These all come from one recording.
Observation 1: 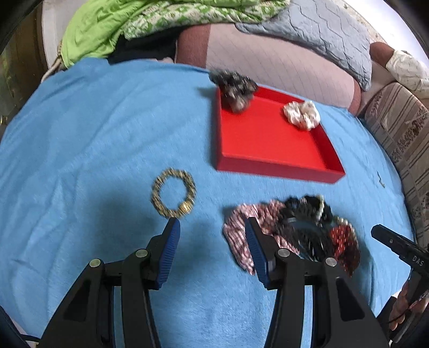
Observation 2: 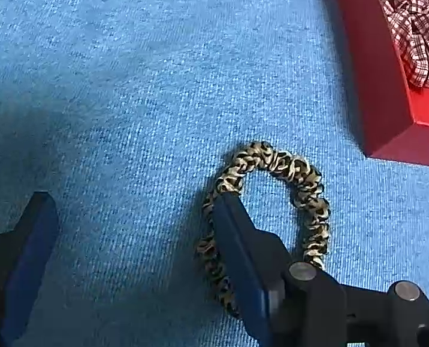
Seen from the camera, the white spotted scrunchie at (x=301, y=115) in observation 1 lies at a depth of 30.7 centimetres.
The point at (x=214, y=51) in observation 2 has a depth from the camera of 15.8 centimetres.
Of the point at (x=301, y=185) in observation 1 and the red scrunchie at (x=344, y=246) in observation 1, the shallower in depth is the red scrunchie at (x=344, y=246) in observation 1.
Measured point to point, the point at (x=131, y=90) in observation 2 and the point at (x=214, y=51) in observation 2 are 4.3 centimetres apart.
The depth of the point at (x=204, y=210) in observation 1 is 18.9 centimetres.
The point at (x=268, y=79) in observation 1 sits 45.3 centimetres from the camera.
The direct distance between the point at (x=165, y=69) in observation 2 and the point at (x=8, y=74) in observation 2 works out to 6.6 centimetres.
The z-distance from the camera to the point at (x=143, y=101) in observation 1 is 28.1 centimetres.
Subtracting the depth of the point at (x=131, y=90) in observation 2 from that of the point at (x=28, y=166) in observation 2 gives -2.1 centimetres.
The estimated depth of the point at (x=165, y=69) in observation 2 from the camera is 14.8 centimetres.
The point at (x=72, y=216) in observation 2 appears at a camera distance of 11.8 centimetres.
